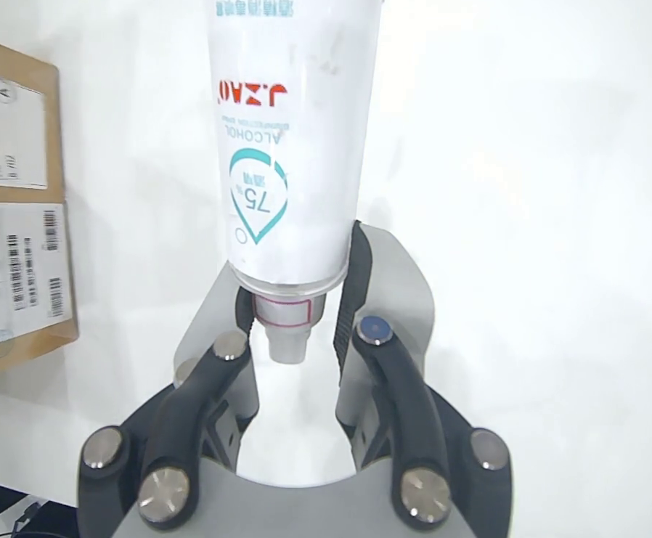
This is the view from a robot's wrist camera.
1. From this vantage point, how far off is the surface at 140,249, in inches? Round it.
11 in
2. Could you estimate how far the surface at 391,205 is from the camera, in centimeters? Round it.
22 cm
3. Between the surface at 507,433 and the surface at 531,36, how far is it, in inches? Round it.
10 in
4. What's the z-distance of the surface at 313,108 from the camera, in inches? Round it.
3 in
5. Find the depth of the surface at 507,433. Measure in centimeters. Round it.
24 cm
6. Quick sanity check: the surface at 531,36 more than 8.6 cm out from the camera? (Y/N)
Y
